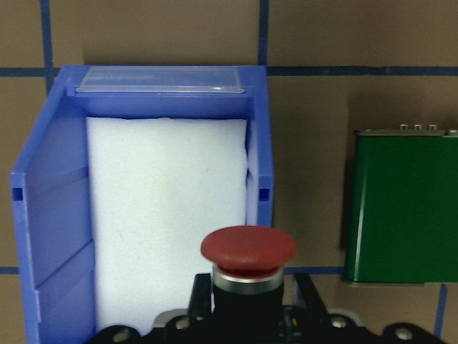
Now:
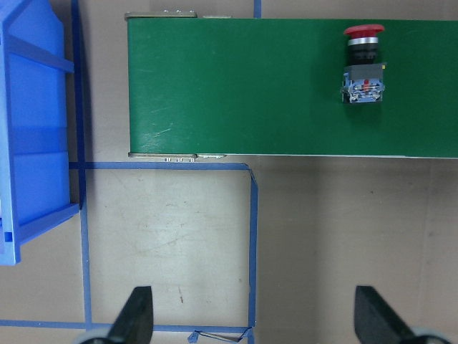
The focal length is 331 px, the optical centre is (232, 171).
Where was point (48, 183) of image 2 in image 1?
hidden
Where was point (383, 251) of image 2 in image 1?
out of view
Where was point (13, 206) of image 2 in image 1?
out of view
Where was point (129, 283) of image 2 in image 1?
out of view
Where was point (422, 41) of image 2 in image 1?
out of view
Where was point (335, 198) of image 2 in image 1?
out of view
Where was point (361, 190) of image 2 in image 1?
out of view
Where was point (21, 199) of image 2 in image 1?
out of view
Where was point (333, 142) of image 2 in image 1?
out of view
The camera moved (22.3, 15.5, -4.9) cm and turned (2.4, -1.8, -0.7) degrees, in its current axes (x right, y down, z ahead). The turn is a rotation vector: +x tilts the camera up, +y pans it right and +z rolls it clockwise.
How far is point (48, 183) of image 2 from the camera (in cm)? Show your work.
Match in image 1: hidden, so can't triangulate
Depth by eye ~ 40.7 cm
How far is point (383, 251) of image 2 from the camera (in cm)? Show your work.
Match in image 1: out of view, so can't triangulate
Depth by eye ~ 46.5 cm
